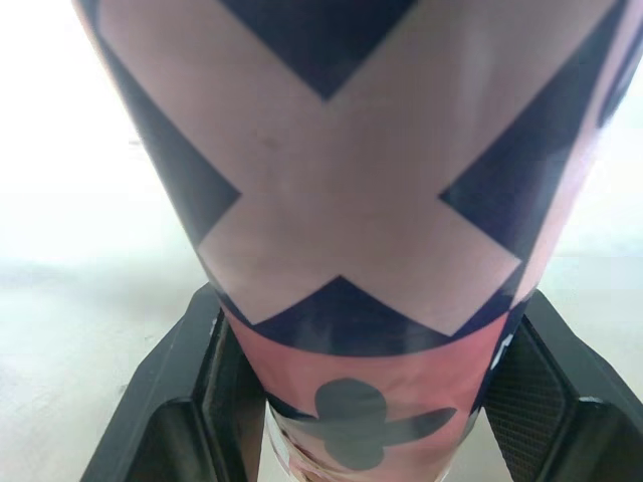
Input: Work out how far the spot at (234,365) is from the camera's viewpoint. Report lengths in inches. Answer in a sentence.
Output: Looking through the camera, the spot at (234,365) is about 2.5 in away.
Input: How far back from the lens is the spot at (468,420) in inches? Answer in a sentence.
Output: The camera sees the spot at (468,420) at a depth of 2.8 in.
Input: What depth would a depth sensor at the camera report for the spot at (278,380) in inches? Answer in a sentence.
Output: The estimated depth of the spot at (278,380) from the camera is 2.4 in.
Input: Would you say the spot at (356,452) or the spot at (286,164) is farther from the camera? Answer in a sentence.
Output: Comparing how far the spot at (356,452) and the spot at (286,164) are from the camera, the farther is the spot at (356,452).
Input: Could you estimate how far the spot at (217,324) is from the camera in inches? Tell me briefly.
Output: The depth of the spot at (217,324) is 2.6 in.
Input: Estimate how far from the lens the spot at (456,395) is. Report lengths in inches. Answer in a sentence.
Output: The spot at (456,395) appears at a camera distance of 2.4 in.
Input: Give me the direct distance from the spot at (234,365) to the spot at (217,324). Report lengths in inches. Answer in a sentence.
Output: A string stretched from the spot at (234,365) to the spot at (217,324) would measure 0.3 in.
